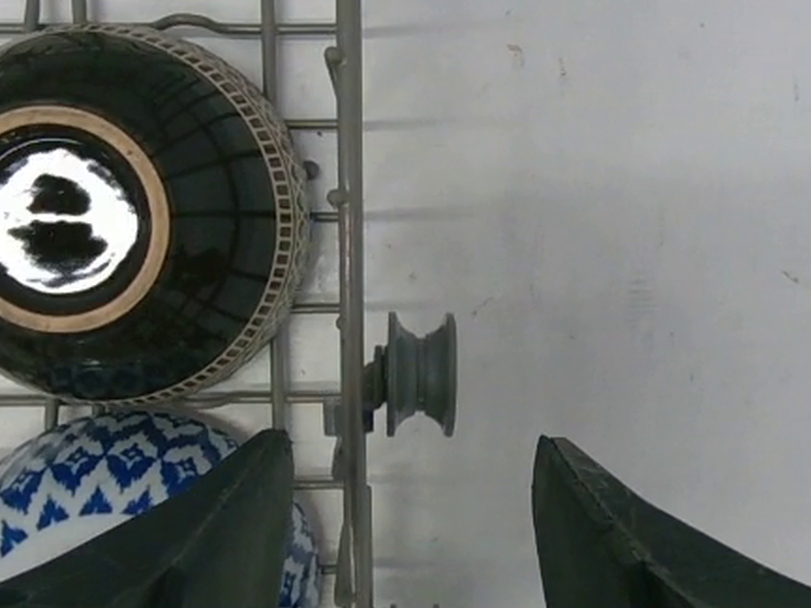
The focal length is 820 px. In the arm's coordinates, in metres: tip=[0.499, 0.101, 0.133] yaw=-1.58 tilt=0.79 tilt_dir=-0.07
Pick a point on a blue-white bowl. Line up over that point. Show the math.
Blue-white bowl: at (113, 460)
Going straight down, the gripper lands at: (400, 407)
Offset right in the image ≈ -0.078 m
Offset up in the image ≈ -0.019 m
Image right, in the arm's axes = (cos(yaw), sin(yaw)) = (cos(-1.58), sin(-1.58)) = (-0.009, -1.000)
Image up, in the arm's axes = (-sin(yaw), cos(yaw)) = (1.000, -0.009)
Move = offset right × image right + offset up × image up = -0.078 × (-0.009, -1.000) + (-0.019) × (1.000, -0.009) = (-0.018, 0.078) m
Goal = tip + move = (0.499, 0.101) + (-0.018, 0.078) = (0.481, 0.179) m
Length of the move = √((-0.018)² + 0.078²) = 0.080 m
Already lined up (within 0.02 m)? 0.080 ≥ 0.02, so no
